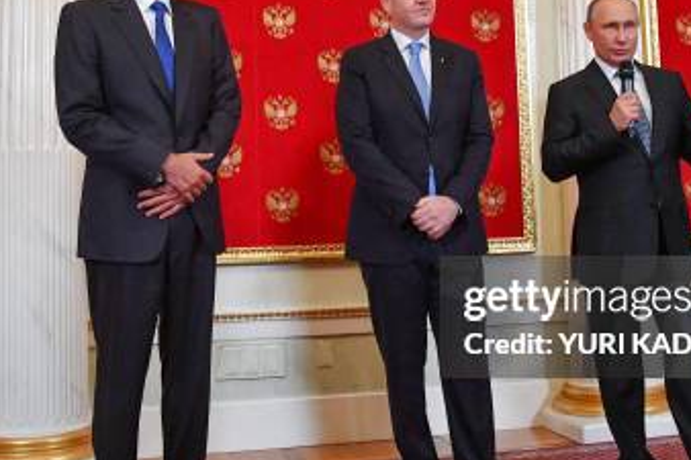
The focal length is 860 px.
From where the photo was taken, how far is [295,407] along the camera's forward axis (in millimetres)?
3637

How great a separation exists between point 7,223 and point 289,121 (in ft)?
4.04

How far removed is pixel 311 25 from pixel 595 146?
1624 millimetres

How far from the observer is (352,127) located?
2530 millimetres

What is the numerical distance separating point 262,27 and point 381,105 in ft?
4.28

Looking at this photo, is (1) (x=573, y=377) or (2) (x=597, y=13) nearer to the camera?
(2) (x=597, y=13)

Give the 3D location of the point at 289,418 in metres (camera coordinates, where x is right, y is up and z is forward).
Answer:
(-0.24, -0.78, 3.63)

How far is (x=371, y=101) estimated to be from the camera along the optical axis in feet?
8.35

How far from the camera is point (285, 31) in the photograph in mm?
3662

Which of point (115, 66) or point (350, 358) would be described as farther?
point (350, 358)

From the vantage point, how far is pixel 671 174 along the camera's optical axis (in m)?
2.58

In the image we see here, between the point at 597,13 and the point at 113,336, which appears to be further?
the point at 597,13

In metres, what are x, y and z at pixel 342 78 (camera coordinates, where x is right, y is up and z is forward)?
(-0.01, 0.46, 2.58)

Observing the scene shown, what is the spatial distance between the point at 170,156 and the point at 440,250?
32.9 inches

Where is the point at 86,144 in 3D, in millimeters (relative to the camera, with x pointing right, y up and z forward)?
(-645, 214, 2110)

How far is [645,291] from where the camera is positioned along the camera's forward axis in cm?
250

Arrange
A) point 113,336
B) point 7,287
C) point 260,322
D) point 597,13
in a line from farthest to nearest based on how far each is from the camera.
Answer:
1. point 260,322
2. point 7,287
3. point 597,13
4. point 113,336

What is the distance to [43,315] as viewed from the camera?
3052mm

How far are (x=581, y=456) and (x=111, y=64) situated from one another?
2.24m

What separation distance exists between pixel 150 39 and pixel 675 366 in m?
1.72

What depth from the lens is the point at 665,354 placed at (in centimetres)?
251

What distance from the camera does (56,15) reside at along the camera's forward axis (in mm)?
3085

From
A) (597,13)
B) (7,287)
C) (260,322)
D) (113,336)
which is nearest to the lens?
(113,336)
